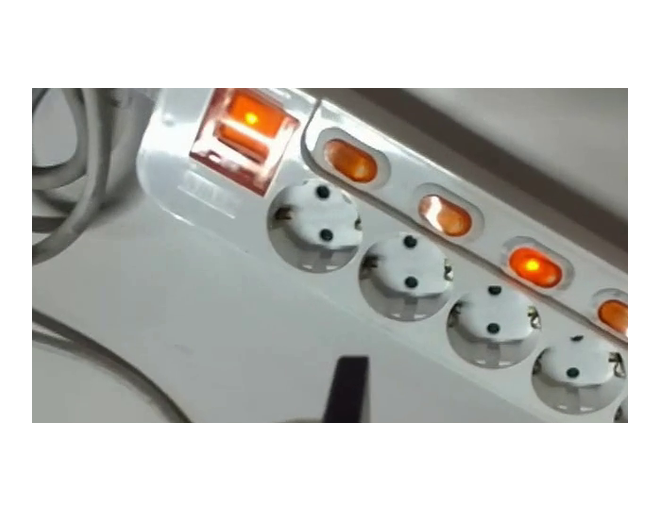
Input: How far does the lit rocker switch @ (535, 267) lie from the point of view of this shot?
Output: 0.281m
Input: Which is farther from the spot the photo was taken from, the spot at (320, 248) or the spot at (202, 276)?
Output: the spot at (202, 276)
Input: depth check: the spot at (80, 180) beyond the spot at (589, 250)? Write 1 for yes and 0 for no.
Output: 1
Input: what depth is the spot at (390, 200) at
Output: 0.279m
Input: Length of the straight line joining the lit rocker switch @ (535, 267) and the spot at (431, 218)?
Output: 0.049m
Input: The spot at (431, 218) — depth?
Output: 0.278m
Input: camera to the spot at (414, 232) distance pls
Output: 0.279m
